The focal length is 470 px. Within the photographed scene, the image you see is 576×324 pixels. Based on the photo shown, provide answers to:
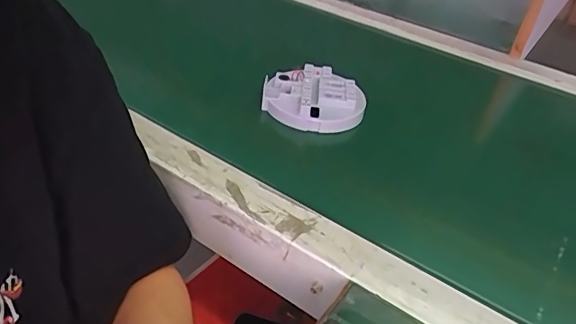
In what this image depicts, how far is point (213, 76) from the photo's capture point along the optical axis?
137.4cm

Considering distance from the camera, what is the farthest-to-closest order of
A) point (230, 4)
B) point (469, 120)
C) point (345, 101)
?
point (230, 4) > point (469, 120) > point (345, 101)

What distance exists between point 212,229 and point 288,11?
896 millimetres

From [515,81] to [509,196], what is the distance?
1.285ft

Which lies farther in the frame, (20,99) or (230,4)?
(230,4)

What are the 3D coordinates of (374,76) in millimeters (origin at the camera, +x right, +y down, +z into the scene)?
(167, -164, 908)

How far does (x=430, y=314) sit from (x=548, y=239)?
798 mm

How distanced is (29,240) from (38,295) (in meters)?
0.032

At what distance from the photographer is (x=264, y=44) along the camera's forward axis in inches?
48.64

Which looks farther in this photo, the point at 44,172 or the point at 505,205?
the point at 505,205

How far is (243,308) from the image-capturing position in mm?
581

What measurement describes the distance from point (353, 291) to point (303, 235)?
0.054 m

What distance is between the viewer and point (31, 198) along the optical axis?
0.228 meters

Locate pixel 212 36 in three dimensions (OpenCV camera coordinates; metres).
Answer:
(-0.221, -0.365, 1.379)

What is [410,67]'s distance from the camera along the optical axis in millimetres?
758

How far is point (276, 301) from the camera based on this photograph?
0.587 metres

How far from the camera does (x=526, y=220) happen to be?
94.0 centimetres

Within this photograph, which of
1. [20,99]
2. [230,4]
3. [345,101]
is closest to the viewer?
[20,99]

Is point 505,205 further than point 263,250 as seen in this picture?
Yes

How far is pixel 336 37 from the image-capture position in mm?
996

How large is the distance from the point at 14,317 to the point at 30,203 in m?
0.055

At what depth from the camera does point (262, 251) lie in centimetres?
35.1

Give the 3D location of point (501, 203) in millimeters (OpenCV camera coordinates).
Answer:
(425, 82, 943)
